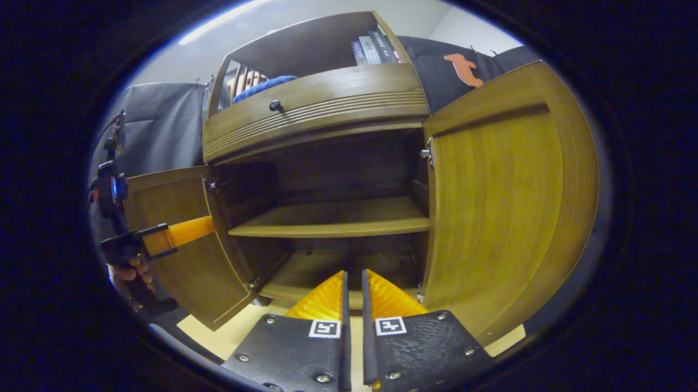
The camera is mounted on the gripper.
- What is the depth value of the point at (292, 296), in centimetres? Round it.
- approximately 42 cm
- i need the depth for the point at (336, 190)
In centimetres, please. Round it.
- approximately 60 cm
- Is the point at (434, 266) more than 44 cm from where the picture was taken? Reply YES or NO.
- NO
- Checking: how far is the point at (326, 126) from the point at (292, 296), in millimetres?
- approximately 509 mm
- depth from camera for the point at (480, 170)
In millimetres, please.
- approximately 137 mm
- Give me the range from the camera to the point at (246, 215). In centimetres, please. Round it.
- approximately 46 cm
